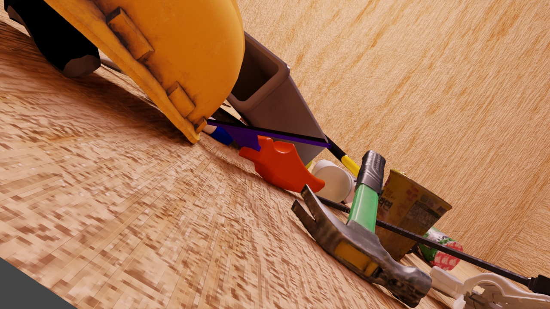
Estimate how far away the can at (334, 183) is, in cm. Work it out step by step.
Edges: (319, 161), (351, 202)
True size parallel to the image plane ≈ 12.4 cm
Size in pixels = √((351 - 319)² + (202 - 161)²) = 52 px
Focal length ≈ 390 px
Distance from the camera = focal length × true size / size in pixels = 390 × 12.4 / 52 = 93.0 cm
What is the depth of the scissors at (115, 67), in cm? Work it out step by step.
Edges: (100, 60), (229, 107)
True size parallel to the image plane ≈ 20.4 cm
Size in pixels = √((229 - 100)² + (107 - 60)²) = 137 px
Distance from the camera = focal length × true size / size in pixels = 390 × 20.4 / 137 = 58.1 cm
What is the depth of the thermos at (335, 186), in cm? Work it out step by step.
Edges: (314, 175), (350, 176)
True size parallel to the image plane ≈ 7.0 cm
Size in pixels = √((350 - 314)² + (176 - 175)²) = 36 px
Distance from the camera = focal length × true size / size in pixels = 390 × 7.0 / 36 = 75.8 cm
